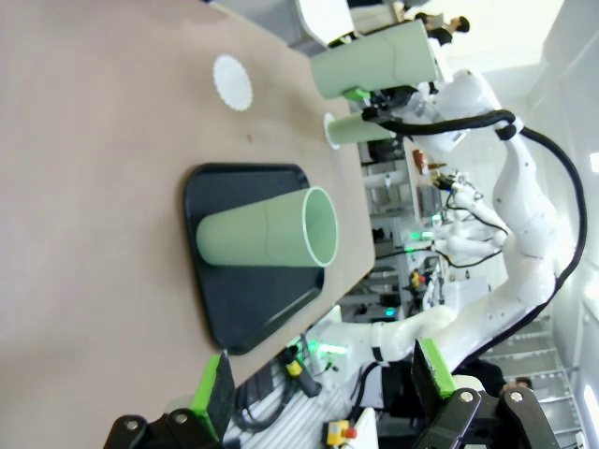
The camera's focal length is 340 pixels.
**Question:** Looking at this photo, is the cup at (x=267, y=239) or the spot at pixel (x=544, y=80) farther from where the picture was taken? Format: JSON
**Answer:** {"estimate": "spot at pixel (x=544, y=80)"}

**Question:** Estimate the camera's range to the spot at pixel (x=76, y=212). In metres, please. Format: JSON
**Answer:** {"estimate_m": 0.274}

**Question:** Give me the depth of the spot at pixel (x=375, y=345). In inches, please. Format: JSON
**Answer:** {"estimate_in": 34.4}

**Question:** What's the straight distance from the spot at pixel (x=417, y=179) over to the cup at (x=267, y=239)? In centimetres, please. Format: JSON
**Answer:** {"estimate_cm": 187.7}

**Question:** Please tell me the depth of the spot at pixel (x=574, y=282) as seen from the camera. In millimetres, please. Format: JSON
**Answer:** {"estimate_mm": 3467}

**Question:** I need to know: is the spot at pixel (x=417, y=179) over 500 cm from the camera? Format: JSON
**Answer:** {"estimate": false}

